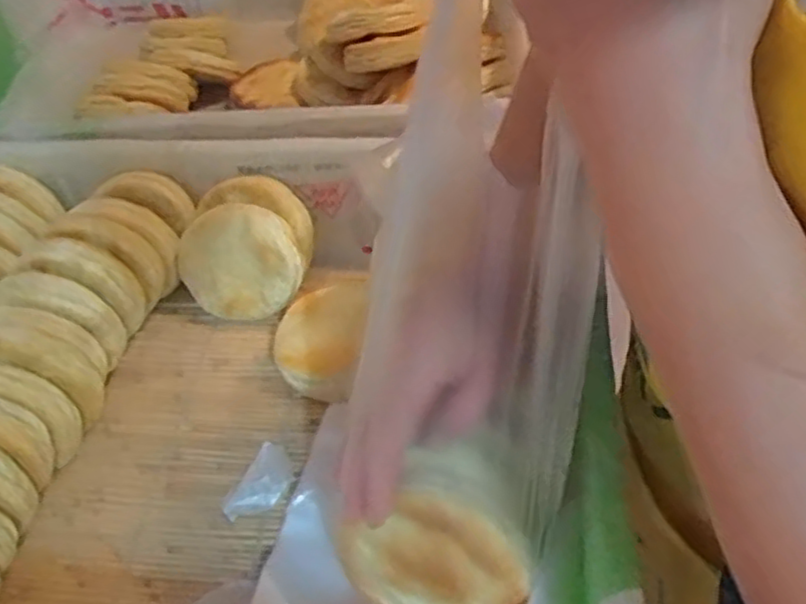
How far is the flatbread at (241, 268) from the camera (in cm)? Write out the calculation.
Opposite edges: (177, 261), (304, 261)
True size ~ 9.7 cm
Apparent size = 304 - 177 = 127 px
Focal length ~ 710 px
Distance = focal length * true size / apparent size = 710 * 9.7 / 127 = 54.2 cm
